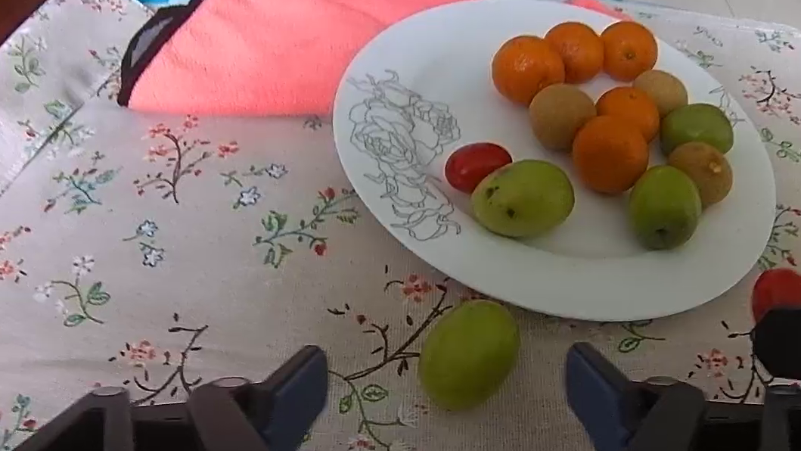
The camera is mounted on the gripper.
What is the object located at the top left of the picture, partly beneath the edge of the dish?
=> It is a pink cloth with a dark border.
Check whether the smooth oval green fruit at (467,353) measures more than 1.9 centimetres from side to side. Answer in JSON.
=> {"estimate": true}
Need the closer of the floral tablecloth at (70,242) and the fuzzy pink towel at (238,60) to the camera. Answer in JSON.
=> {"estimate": "floral tablecloth"}
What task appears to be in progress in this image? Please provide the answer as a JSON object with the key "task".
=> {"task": "picking up a green fruit from the table, possibly to place it on the plate"}
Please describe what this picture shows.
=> The picture shows a white plate of orange, brown, green and red fruits on a floral tablecloth, with a pink cloth behind it and a green fruit between the dark fingers of a gripper in the foreground.
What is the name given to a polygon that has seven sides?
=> A heptagon.
